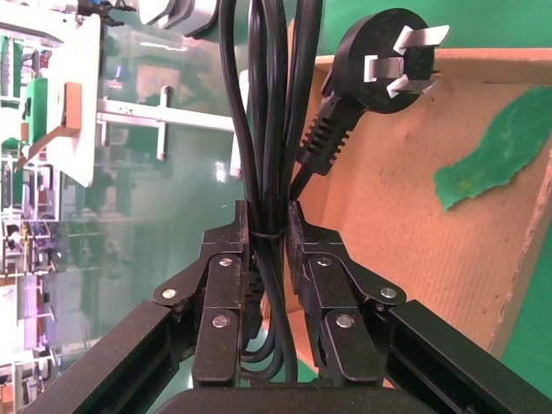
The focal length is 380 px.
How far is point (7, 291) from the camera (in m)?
3.897
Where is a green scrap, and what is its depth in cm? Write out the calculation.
Position in the image: (501, 146)
Edge pixels: (486, 128), (524, 167)
Span in pixels = sqrt((524 - 486)**2 + (167 - 128)**2) = 54 px
True span ~ 3.4 cm
Depth = focal length * true span / span in pixels = 380 * 3.4 / 54 = 23.9 cm
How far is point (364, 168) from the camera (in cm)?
33.0
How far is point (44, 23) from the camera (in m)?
2.881
